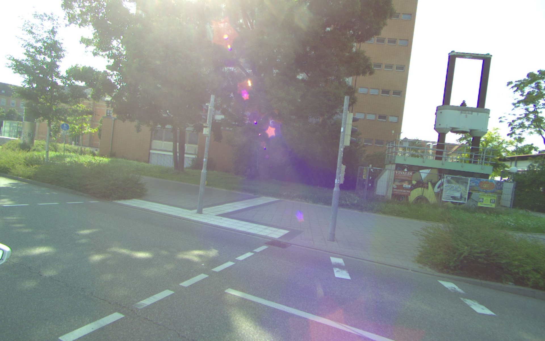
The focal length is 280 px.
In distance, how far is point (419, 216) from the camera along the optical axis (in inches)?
467

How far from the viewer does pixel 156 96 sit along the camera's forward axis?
16.3m

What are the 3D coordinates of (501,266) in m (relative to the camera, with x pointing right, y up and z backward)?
(4.24, -1.58, -5.21)

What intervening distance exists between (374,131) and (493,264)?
38.7m

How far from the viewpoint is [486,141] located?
35.8 meters

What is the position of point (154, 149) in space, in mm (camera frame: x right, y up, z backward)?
(-13775, 3163, -32272)

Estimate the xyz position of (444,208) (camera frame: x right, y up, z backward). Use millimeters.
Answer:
(8203, -1406, -13456)

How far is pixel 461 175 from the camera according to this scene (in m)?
14.7

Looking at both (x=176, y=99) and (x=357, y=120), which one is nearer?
(x=357, y=120)

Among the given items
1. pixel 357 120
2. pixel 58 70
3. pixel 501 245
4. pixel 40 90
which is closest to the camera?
pixel 501 245

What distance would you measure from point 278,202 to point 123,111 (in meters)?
12.8

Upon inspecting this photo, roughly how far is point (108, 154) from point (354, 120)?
110ft

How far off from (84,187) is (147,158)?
24105 millimetres

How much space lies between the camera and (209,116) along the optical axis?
8429 mm

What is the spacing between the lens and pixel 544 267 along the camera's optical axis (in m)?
4.79

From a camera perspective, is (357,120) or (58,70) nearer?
(357,120)

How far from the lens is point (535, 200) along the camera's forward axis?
30.9 metres

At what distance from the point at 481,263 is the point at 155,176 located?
55.6 ft

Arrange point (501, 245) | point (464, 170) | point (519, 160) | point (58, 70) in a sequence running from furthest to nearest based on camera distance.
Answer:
point (519, 160) > point (464, 170) > point (58, 70) > point (501, 245)

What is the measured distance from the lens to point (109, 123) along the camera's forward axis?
32.8m

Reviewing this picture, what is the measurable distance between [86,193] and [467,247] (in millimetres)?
10984

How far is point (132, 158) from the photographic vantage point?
1275 inches

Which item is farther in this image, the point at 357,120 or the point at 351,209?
the point at 351,209
